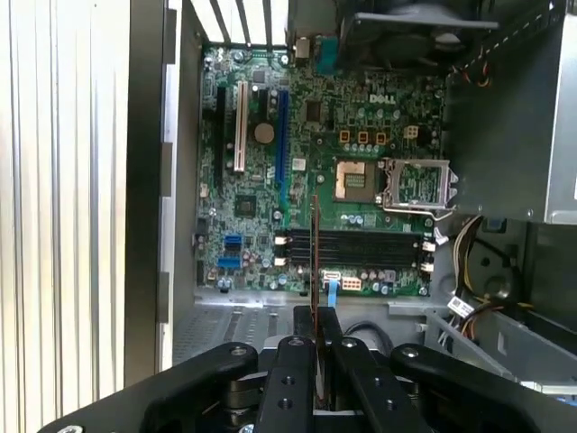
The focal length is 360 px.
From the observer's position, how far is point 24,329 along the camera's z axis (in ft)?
1.252

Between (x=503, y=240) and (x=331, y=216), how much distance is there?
19.2 centimetres

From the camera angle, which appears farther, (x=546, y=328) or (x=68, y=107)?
(x=68, y=107)

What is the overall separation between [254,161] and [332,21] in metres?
0.144

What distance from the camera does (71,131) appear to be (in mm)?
364

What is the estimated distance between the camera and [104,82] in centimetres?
36.1

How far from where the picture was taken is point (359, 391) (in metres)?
0.084

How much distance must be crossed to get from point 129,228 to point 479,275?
0.356 m

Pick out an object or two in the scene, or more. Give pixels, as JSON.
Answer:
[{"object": "ram", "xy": [315, 253]}]

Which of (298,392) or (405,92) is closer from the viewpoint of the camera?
(298,392)

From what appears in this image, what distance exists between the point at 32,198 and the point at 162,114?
26.2cm

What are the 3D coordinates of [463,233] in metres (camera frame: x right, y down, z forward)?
(0.180, 0.013, 0.366)

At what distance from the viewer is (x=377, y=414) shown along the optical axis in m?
0.073

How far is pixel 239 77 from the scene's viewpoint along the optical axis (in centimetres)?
35.4

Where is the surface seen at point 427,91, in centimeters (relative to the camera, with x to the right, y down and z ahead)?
(14.1, -13.1, 36.0)

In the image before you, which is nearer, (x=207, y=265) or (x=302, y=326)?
(x=302, y=326)

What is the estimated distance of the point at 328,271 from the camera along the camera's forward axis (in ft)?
1.211

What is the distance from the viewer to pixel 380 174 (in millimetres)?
365
